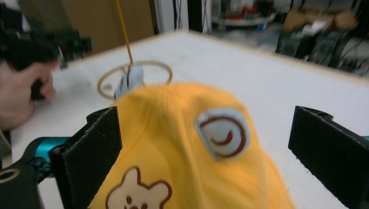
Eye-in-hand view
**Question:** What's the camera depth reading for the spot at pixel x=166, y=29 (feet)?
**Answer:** Approximately 6.9ft

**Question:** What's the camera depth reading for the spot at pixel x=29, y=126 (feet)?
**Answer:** Approximately 1.0ft

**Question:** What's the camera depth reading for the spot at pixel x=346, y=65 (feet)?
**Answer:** Approximately 5.6ft

